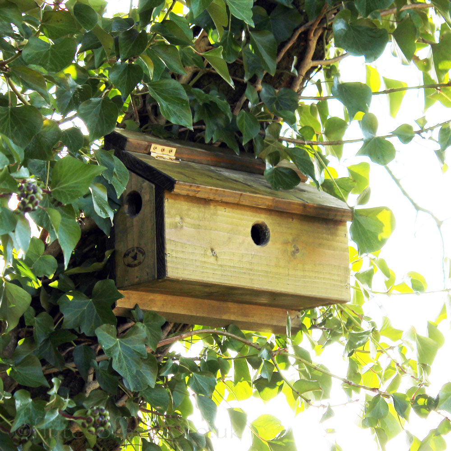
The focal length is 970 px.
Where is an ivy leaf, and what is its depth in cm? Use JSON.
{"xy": [124, 349], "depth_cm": 128.4}
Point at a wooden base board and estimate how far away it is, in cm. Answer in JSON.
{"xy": [209, 311], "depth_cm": 142.9}
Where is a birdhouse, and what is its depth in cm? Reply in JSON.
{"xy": [222, 237], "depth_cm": 134.3}
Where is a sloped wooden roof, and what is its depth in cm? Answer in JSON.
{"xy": [224, 182], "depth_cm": 137.3}
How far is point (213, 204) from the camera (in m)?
1.346
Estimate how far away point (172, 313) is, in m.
1.402
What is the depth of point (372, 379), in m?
1.730
